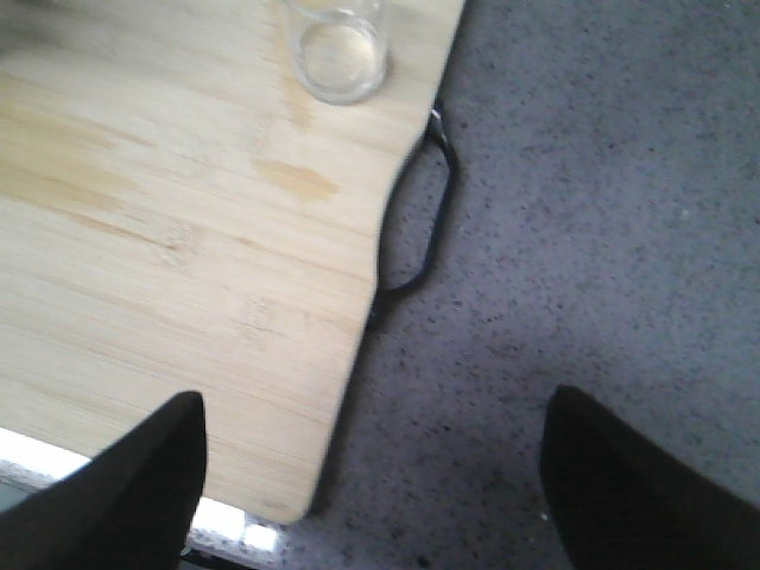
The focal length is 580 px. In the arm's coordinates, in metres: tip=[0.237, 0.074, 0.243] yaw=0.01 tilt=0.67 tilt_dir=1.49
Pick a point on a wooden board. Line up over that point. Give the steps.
Wooden board: pixel (191, 204)
Going straight down, the gripper lands at: (366, 445)
Offset right in the image ≈ -0.072 m
Offset up in the image ≈ 0.100 m
Image right, in the arm's axes = (cos(yaw), sin(yaw)) = (cos(0.01), sin(0.01)) = (1.000, 0.010)
Image up, in the arm's axes = (-sin(yaw), cos(yaw)) = (-0.010, 1.000)
Move = offset right × image right + offset up × image up = -0.072 × (1.000, 0.010) + 0.100 × (-0.010, 1.000) = (-0.073, 0.099) m
Goal = tip + move = (0.237, 0.074) + (-0.073, 0.099) = (0.164, 0.173) m
Distance to move = √((-0.073)² + 0.099²) = 0.123 m
Lined up to begin with (within 0.02 m)? 0.123 ≥ 0.02, so no
